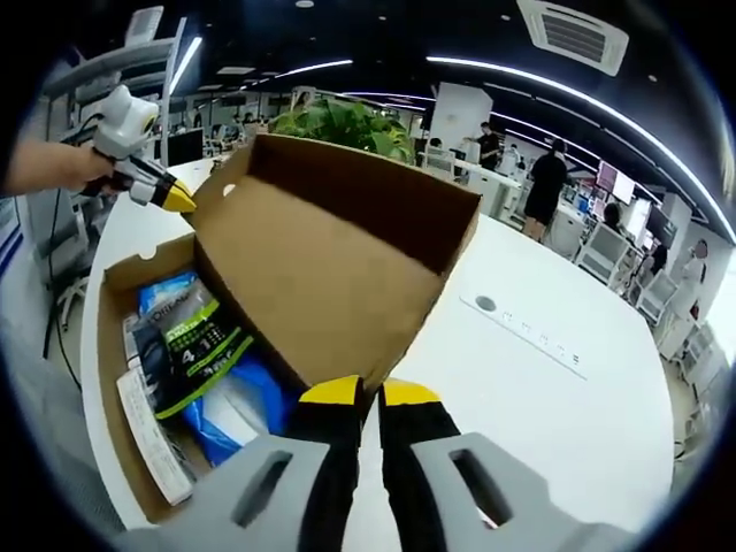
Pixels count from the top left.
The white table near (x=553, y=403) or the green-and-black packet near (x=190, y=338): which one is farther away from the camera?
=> white table
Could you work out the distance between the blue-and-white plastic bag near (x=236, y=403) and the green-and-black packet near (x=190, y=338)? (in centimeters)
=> 8.3
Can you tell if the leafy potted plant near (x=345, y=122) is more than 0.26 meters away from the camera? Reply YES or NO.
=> YES
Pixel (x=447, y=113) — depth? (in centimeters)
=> 442.4
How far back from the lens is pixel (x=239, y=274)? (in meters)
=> 0.204
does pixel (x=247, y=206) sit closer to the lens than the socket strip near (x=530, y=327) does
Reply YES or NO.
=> YES
